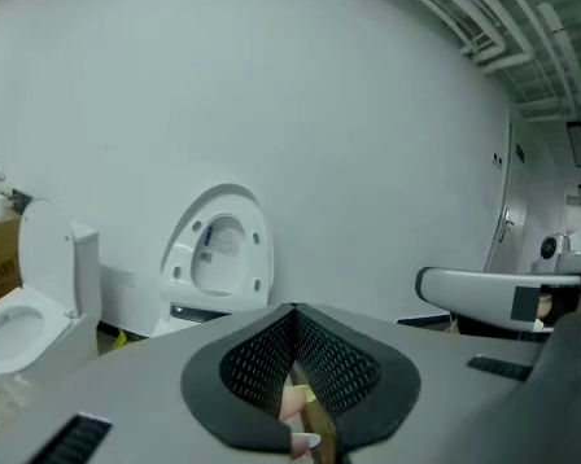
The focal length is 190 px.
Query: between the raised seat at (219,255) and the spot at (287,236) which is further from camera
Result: The spot at (287,236)
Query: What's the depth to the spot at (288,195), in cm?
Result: About 88.3cm
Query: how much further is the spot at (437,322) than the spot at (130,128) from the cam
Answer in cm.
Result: About 66.6cm
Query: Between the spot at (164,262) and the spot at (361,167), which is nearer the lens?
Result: The spot at (164,262)
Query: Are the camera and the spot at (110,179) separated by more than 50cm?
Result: Yes
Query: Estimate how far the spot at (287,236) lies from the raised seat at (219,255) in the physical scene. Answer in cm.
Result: About 32.0cm
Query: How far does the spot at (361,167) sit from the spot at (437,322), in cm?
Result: About 143.6cm
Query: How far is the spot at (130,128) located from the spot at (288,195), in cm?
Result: About 81.5cm
